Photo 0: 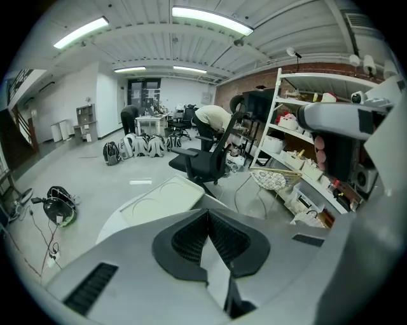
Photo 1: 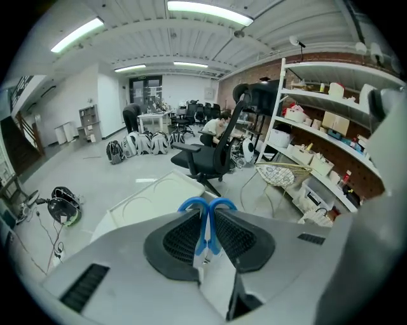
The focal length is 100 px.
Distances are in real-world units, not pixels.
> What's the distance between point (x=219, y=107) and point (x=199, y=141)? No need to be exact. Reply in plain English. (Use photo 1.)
The distance of point (x=219, y=107) from point (x=199, y=141) is about 1.2 m.
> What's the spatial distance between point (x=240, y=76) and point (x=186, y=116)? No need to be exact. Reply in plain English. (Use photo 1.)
The actual distance between point (x=240, y=76) and point (x=186, y=116) is close to 2.4 m.
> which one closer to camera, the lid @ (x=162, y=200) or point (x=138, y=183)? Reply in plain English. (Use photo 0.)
From the camera's viewpoint, the closer of the lid @ (x=162, y=200) and point (x=138, y=183) is the lid @ (x=162, y=200).
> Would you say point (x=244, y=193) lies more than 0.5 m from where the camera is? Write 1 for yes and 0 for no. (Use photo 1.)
1
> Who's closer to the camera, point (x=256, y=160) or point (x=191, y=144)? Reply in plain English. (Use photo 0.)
The nearer to the camera, of point (x=256, y=160) and point (x=191, y=144), is point (x=256, y=160).
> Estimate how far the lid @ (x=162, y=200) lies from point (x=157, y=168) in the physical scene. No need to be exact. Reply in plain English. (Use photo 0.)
The distance separating point (x=157, y=168) and the lid @ (x=162, y=200) is roughly 1.5 m.
